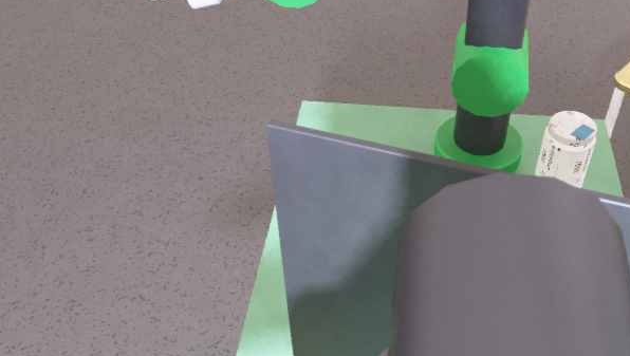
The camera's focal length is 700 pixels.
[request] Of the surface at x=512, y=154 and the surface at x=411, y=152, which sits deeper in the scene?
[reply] surface at x=512, y=154
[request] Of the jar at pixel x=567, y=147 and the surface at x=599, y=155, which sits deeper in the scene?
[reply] surface at x=599, y=155
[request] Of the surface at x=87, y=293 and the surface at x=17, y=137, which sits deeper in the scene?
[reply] surface at x=17, y=137
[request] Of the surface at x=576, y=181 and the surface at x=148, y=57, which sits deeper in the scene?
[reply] surface at x=148, y=57
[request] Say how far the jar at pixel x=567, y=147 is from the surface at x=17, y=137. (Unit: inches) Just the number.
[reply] 79.3
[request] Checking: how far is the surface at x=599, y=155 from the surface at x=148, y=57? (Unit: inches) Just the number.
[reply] 79.9
